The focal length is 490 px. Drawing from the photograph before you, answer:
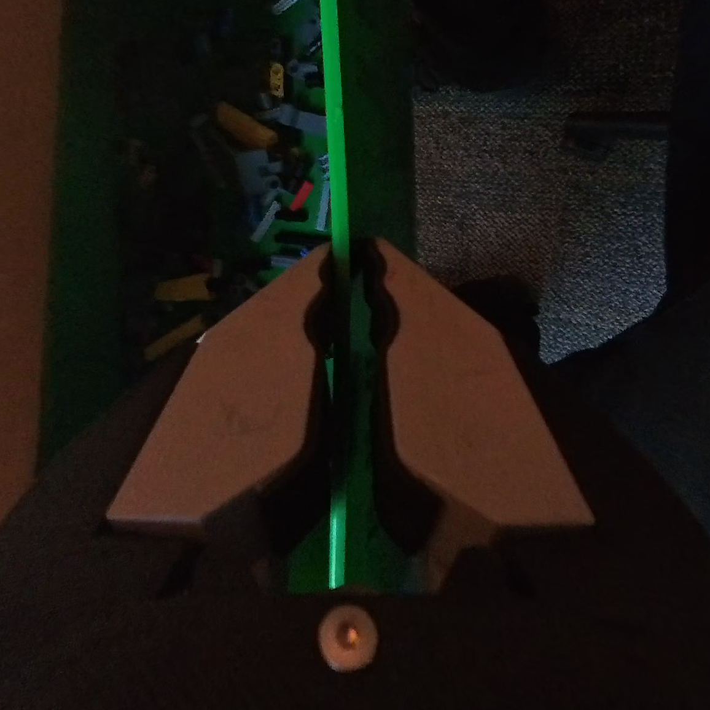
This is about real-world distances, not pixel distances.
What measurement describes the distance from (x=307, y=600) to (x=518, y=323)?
2.029 feet

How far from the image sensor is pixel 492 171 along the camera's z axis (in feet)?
2.245

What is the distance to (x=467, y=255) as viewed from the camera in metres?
0.720

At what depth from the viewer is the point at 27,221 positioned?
0.133 m

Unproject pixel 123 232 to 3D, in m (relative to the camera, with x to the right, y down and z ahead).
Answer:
(-0.110, -0.060, 0.229)

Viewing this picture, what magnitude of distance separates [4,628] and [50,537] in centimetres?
1.0

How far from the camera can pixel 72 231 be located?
212 millimetres

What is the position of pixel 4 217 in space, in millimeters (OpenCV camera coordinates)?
(-94, -38, 128)

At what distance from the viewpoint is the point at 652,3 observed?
0.574 metres

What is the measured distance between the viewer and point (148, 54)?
214 mm

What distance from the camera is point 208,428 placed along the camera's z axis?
0.079 metres

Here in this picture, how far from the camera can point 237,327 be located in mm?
99

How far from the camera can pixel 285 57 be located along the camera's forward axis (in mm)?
214

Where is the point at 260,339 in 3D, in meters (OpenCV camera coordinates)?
(-0.018, -0.004, 0.096)
